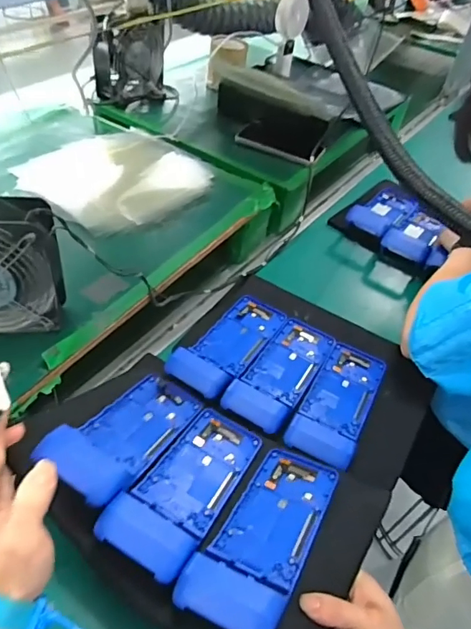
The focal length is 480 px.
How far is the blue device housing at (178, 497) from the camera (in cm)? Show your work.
Endpoints: (226, 420), (129, 559)
Actual span ≈ 17.1 cm
Span in pixels = √((226 - 129)² + (559 - 420)²) = 169 px
Depth = focal length · actual span / span in pixels = 480 · 17.1 / 169 = 48.6 cm
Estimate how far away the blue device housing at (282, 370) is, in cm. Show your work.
Endpoints: (308, 326), (248, 421)
Actual span ≈ 15.7 cm
Span in pixels = √((308 - 248)² + (421 - 326)²) = 112 px
Depth = focal length · actual span / span in pixels = 480 · 15.7 / 112 = 67.3 cm
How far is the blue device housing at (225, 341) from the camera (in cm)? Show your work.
Endpoints: (185, 385), (264, 305)
Actual span ≈ 16.7 cm
Span in pixels = √((264 - 185)² + (385 - 305)²) = 112 px
Depth = focal length · actual span / span in pixels = 480 · 16.7 / 112 = 71.6 cm
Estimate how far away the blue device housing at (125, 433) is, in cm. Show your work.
Endpoints: (66, 483), (169, 381)
Actual span ≈ 15.5 cm
Span in pixels = √((169 - 66)² + (483 - 381)²) = 145 px
Depth = focal length · actual span / span in pixels = 480 · 15.5 / 145 = 51.3 cm
